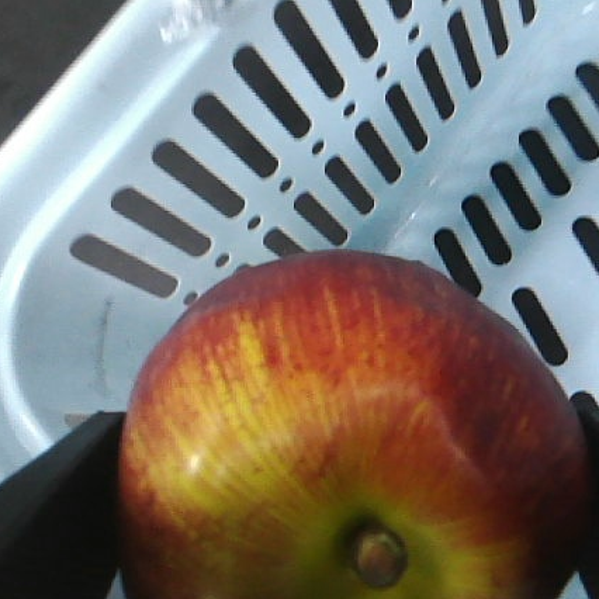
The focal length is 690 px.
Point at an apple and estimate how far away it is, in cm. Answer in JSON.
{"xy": [352, 453], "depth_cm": 8.7}
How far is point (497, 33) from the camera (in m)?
0.240
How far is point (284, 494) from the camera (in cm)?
8.7
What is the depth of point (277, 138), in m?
0.197
